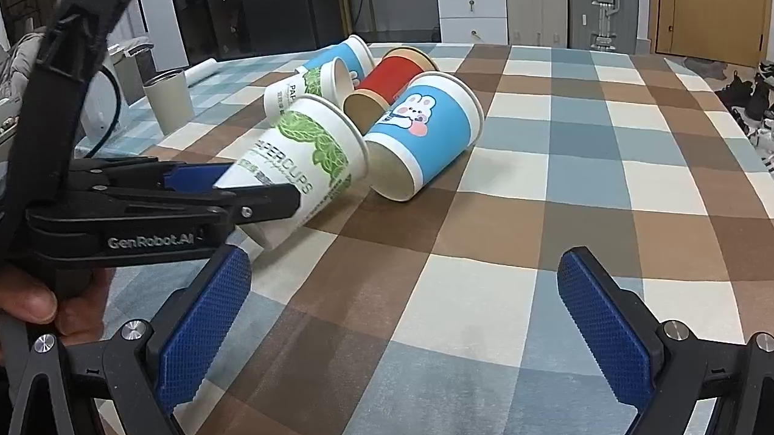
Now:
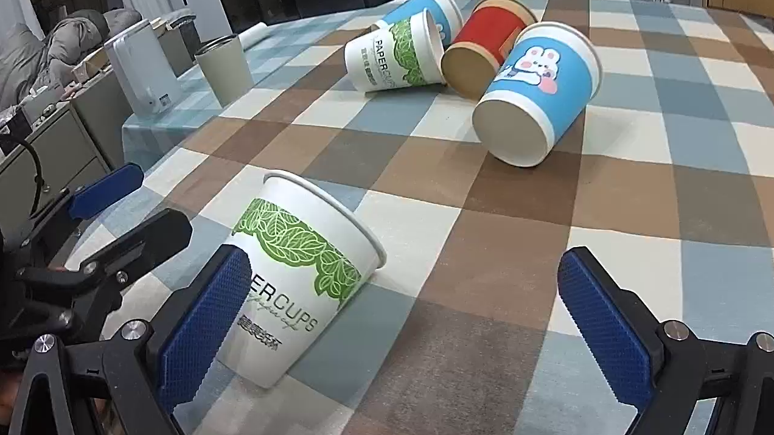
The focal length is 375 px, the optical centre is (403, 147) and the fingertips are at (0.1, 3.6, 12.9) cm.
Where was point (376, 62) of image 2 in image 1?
[289, 105]
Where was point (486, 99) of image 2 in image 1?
[364, 140]
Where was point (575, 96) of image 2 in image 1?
[449, 138]
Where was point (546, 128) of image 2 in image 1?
[412, 168]
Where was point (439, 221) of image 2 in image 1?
[316, 244]
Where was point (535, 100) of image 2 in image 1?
[404, 142]
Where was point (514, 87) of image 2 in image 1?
[387, 130]
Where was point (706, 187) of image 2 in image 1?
[578, 222]
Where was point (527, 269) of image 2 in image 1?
[381, 287]
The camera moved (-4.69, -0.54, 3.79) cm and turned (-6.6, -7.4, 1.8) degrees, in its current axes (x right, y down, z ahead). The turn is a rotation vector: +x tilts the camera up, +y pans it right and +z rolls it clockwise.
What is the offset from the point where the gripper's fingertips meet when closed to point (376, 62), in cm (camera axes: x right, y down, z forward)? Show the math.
Same point in image 1: (289, 105)
Lens distortion: too large to triangulate
Depth by eye ≈ 34.6 cm
Right of the camera ≈ -2.6 cm
Down from the camera ≈ -8.0 cm
From the fingertips = (right, down, depth) - fingertips = (-2.6, -8.0, 34.6) - (0.1, 3.6, 12.9) = (-2.7, -11.6, 21.7) cm
If I closed now, would that point be between the fingertips? no
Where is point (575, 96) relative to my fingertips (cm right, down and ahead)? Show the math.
Same point in image 1: (449, 138)
Lens distortion: too large to triangulate
Depth by eye ≈ 23.1 cm
Right of the camera ≈ 11.6 cm
Down from the camera ≈ -3.4 cm
From the fingertips = (right, down, depth) - fingertips = (11.6, -3.4, 23.1) - (0.1, 3.6, 12.9) = (11.5, -7.0, 10.2) cm
If I closed now, would that point be between the fingertips? no
